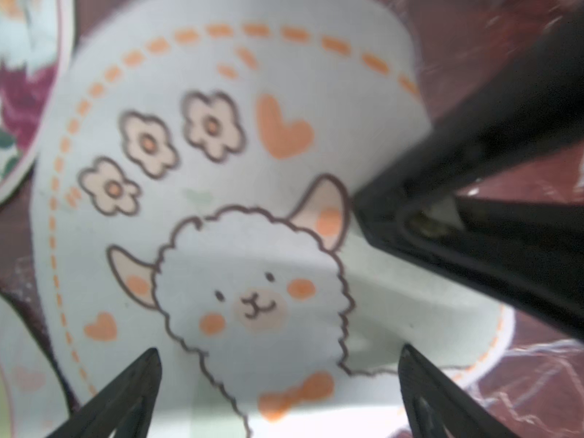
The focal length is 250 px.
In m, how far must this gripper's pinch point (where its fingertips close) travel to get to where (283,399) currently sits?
0.024

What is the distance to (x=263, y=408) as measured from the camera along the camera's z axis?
0.105 metres

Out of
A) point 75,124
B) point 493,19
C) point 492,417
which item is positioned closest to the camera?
point 492,417

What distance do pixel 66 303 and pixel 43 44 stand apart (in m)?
0.096

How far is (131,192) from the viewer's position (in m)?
0.092

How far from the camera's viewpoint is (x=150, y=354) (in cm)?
8.6

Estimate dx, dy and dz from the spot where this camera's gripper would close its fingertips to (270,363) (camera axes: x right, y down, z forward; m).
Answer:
(-0.004, 0.007, 0.008)

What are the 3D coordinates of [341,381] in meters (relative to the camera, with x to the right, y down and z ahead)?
(0.021, 0.065, 0.106)

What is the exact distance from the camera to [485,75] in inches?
4.48

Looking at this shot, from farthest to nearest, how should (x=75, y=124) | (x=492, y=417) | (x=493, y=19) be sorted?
(x=493, y=19) → (x=75, y=124) → (x=492, y=417)

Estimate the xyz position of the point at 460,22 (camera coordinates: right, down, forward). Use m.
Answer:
(0.073, -0.080, 0.111)

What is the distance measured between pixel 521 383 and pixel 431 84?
142 mm

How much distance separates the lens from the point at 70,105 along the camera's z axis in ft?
0.298

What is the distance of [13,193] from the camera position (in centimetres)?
9.3

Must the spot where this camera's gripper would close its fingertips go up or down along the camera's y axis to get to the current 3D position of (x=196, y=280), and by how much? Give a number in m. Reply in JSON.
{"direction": "up", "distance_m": 0.027}

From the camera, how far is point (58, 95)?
0.298 feet

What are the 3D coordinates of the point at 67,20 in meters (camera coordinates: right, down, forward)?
(-0.087, -0.072, 0.090)

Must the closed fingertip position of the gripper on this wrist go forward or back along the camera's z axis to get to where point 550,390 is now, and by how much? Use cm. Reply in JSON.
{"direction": "forward", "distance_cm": 3.4}

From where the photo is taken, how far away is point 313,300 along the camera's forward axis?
102 millimetres

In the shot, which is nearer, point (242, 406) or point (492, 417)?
point (492, 417)

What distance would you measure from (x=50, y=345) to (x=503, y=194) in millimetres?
210

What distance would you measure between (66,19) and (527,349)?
24.4cm

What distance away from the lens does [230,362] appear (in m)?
0.102

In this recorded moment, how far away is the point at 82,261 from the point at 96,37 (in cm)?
8.3

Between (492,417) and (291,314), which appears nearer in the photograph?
(492,417)

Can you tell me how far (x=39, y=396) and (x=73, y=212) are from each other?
7.4 cm
